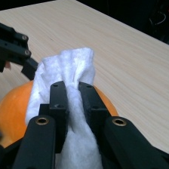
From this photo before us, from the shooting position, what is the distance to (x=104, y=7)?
4.889ft

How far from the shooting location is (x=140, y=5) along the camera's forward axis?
1533 millimetres

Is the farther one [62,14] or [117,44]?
[62,14]

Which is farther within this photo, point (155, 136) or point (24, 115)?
point (155, 136)

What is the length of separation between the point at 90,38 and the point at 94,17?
0.137 metres

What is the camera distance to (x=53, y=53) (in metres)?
0.363

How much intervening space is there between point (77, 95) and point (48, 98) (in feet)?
0.057

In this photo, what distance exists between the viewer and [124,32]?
1.627 feet

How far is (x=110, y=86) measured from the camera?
321 millimetres

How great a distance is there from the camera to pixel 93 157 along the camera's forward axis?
0.230 ft

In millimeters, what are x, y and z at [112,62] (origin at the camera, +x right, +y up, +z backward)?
(60, 49, -379)

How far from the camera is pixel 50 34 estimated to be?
0.423 meters

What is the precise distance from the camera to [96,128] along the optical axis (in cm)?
7.8

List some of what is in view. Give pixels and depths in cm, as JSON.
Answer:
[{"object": "white wipe", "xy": [68, 68], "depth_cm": 12.3}]

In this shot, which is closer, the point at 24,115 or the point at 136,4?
the point at 24,115

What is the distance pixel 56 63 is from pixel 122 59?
29.0 centimetres

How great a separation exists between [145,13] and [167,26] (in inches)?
11.95

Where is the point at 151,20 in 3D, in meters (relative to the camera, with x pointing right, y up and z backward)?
(0.628, 0.607, -1.687)
